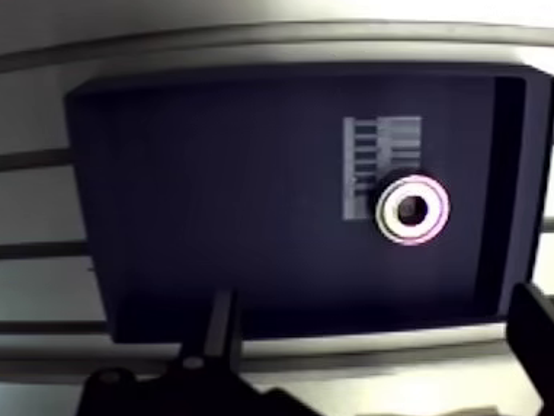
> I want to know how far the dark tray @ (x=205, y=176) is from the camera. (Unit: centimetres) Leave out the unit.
25.7
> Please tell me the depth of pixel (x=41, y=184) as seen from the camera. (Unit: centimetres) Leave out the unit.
26.3
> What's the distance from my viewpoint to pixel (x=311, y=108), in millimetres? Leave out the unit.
244
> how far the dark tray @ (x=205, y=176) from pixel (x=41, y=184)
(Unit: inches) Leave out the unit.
3.4
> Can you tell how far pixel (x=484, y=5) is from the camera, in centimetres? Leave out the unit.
23.1
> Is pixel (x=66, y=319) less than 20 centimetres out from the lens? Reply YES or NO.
NO
